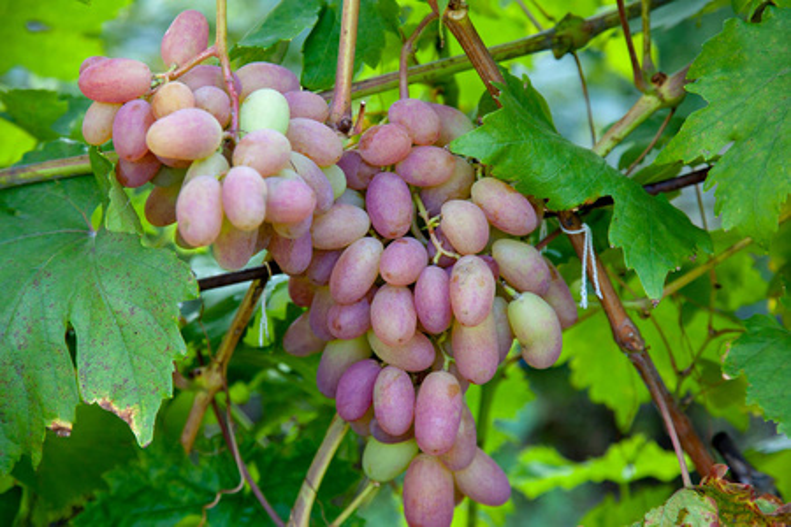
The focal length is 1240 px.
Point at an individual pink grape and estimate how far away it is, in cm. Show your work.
Pixel: (438, 411)
Edge pixels: (433, 454), (442, 371)
Size in pixels = sqrt((442 - 433)**2 + (454 - 371)**2) = 83 px
Actual size ~ 2.7 cm
Distance from the camera = focal length * actual size / size in pixels = 1240 * 2.7 / 83 = 40.3 cm
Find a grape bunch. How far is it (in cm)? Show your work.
Pixel: (422, 306)
Edge pixels: (412, 99), (429, 524)
Size in pixels = sqrt((429 - 412)**2 + (524 - 99)**2) = 425 px
Actual size ~ 14.2 cm
Distance from the camera = focal length * actual size / size in pixels = 1240 * 14.2 / 425 = 41.4 cm
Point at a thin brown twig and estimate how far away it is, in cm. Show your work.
Pixel: (586, 97)
Edge pixels: (575, 51), (595, 143)
Size in pixels = sqrt((595 - 575)**2 + (143 - 51)**2) = 94 px
Actual size ~ 4.1 cm
Distance from the camera = focal length * actual size / size in pixels = 1240 * 4.1 / 94 = 54.1 cm
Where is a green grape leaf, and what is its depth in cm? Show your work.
Pixel: (580, 183)
Edge pixels: (486, 116), (686, 259)
Size in pixels = sqrt((686 - 486)**2 + (259 - 116)**2) = 246 px
Actual size ~ 8.4 cm
Distance from the camera = focal length * actual size / size in pixels = 1240 * 8.4 / 246 = 42.3 cm
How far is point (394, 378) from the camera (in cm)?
40.6
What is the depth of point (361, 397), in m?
0.413
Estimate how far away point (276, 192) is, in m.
0.353
